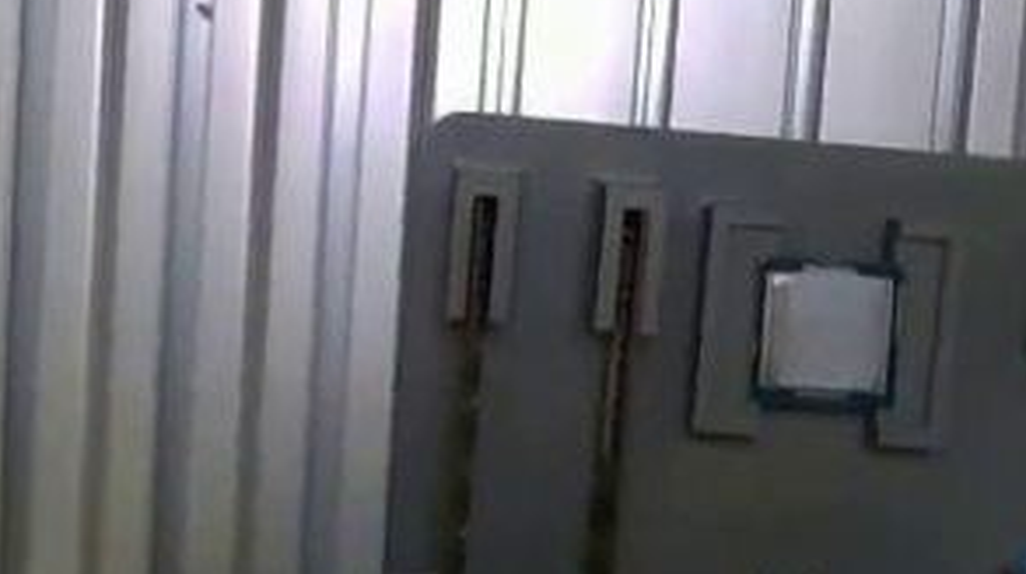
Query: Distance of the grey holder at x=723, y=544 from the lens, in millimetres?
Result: Roughly 358 millimetres.
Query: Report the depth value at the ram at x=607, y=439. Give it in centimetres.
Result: It's about 35.1 centimetres away.
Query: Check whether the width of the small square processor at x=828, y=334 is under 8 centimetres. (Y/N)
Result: Y.
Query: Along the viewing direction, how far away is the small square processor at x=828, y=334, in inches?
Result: Depth: 13.5 inches.
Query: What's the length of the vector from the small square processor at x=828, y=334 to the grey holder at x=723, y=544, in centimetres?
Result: Roughly 6.2 centimetres in a straight line.
